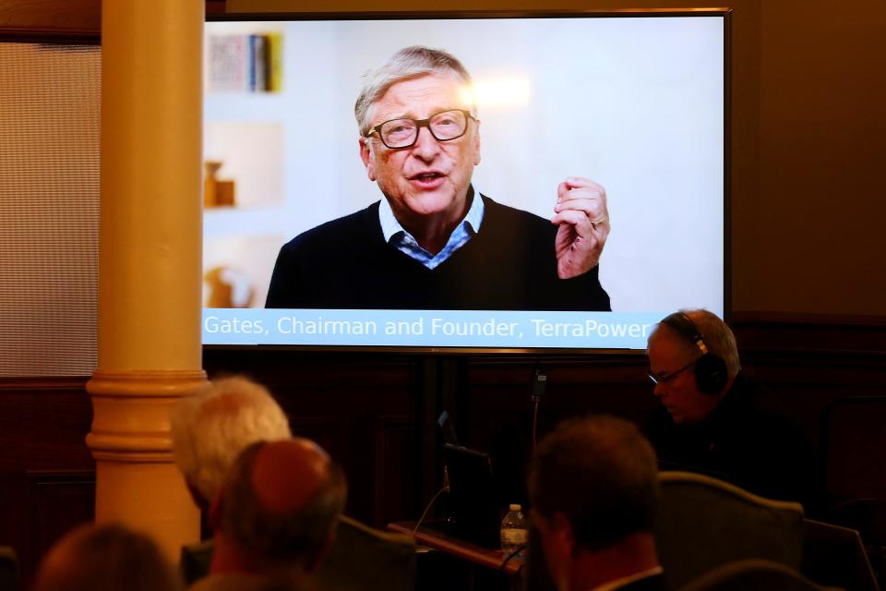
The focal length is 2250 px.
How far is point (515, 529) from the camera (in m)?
6.457
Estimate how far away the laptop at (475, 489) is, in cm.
682.4
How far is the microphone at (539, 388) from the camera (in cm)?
903.1
